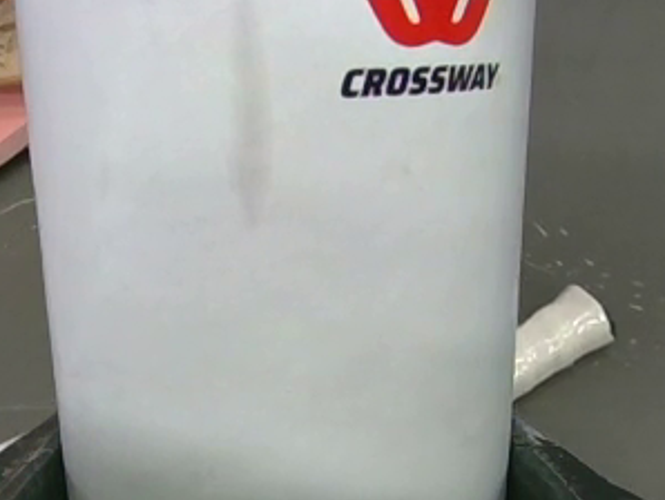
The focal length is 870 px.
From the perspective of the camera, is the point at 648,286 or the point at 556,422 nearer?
the point at 556,422

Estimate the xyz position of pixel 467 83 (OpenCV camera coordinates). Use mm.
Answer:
(14, -17, 92)

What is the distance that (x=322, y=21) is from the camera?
0.084 m

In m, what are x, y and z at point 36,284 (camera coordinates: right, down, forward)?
(-0.179, 0.021, 0.519)

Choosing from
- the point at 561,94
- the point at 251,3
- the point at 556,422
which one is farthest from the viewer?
the point at 561,94

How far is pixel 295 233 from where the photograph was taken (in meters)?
0.088

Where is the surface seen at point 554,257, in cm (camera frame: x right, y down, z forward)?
(10.8, 0.4, 43.4)

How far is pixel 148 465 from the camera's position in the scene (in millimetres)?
95

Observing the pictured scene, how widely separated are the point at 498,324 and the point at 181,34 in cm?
5.0

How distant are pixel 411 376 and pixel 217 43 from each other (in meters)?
0.040

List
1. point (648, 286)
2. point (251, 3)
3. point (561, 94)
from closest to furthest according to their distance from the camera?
point (251, 3), point (648, 286), point (561, 94)

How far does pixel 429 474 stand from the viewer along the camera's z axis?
3.88 inches

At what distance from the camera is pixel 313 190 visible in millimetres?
87

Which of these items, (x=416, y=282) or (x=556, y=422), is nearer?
(x=416, y=282)

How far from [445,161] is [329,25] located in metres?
0.019

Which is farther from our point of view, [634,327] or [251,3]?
[634,327]

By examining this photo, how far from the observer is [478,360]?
10.2 centimetres

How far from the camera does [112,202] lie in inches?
3.54

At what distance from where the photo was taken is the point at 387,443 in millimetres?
95

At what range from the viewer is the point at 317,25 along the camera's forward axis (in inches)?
3.31

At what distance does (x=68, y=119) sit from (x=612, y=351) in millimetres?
346
